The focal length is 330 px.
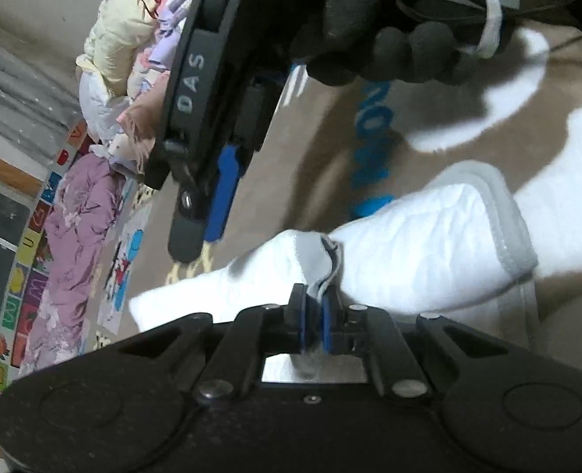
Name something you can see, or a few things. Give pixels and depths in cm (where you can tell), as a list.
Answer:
- tan printed blanket [294,143]: 32.8 cm
- purple floral quilt [78,232]: 122.9 cm
- white garment [434,236]

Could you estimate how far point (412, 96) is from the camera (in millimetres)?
223

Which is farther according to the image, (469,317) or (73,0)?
(73,0)

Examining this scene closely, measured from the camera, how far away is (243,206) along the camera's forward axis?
1.156 ft

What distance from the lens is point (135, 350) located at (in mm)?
77

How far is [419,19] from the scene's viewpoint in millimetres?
117

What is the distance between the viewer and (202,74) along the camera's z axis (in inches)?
3.84

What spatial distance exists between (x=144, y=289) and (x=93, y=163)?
42.37 inches

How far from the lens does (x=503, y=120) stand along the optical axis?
0.157 metres

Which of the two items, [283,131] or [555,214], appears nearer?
[555,214]

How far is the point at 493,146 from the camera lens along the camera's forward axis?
6.22 inches

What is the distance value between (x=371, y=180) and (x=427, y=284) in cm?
11.2

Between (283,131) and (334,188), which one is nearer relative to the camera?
(334,188)

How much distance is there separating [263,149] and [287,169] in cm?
7.5

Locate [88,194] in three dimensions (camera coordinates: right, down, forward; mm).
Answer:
(-901, -169, 1242)

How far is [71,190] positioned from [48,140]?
504 mm

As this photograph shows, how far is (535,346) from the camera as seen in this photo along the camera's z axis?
4.12 inches

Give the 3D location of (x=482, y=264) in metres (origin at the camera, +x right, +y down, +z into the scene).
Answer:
(0.075, 0.012, 0.113)
